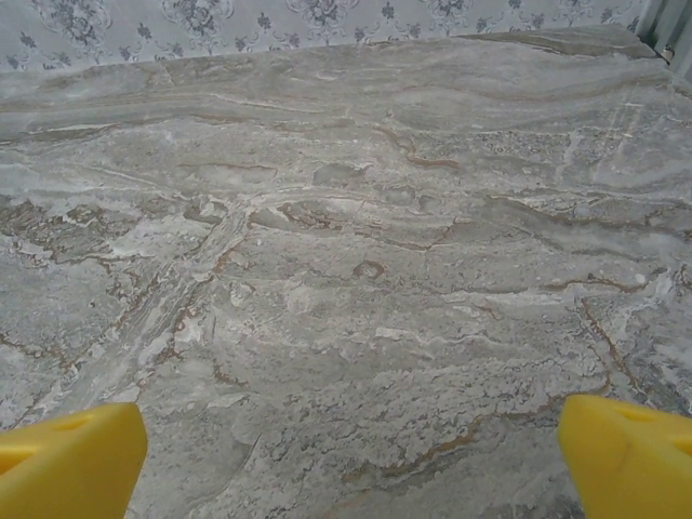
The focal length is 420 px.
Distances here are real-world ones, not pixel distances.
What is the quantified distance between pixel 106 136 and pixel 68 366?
192mm

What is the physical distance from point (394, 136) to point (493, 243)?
10.8 centimetres

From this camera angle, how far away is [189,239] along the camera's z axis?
0.229 m

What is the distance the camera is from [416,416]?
15.8 centimetres

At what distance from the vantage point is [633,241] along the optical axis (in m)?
0.205

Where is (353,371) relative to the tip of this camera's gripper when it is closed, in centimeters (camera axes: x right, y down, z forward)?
(0.1, 1.0, 7.9)

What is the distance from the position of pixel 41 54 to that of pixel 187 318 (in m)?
0.393

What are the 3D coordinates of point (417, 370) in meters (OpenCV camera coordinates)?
(0.028, 0.044, 0.170)

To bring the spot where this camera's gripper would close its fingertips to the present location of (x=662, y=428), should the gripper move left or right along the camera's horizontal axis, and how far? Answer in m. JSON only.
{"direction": "right", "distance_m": 0.054}

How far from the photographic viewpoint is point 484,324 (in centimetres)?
18.1

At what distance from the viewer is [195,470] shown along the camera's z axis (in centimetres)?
15.1

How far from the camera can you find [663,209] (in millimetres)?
217

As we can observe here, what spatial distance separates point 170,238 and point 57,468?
176mm

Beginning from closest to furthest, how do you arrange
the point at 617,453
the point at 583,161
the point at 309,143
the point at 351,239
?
the point at 617,453
the point at 351,239
the point at 583,161
the point at 309,143

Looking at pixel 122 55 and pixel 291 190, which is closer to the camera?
pixel 291 190

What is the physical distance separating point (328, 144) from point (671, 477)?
0.249 m

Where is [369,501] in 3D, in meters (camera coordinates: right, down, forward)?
(0.007, 0.081, 0.140)

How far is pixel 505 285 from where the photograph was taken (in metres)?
0.194

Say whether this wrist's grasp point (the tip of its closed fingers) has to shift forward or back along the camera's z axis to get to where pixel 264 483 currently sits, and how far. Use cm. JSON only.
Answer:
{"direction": "forward", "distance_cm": 5.3}

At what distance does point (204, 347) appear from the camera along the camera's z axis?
18.4cm

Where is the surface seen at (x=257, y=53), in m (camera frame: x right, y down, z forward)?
(-0.081, -0.186, 0.379)

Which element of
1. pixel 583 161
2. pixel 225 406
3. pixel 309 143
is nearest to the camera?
pixel 225 406

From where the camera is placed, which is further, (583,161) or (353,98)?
(353,98)

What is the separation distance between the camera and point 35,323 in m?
0.199

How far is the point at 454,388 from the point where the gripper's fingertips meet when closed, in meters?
0.082

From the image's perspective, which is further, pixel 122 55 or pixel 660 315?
pixel 122 55

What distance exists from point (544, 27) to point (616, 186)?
0.247 meters
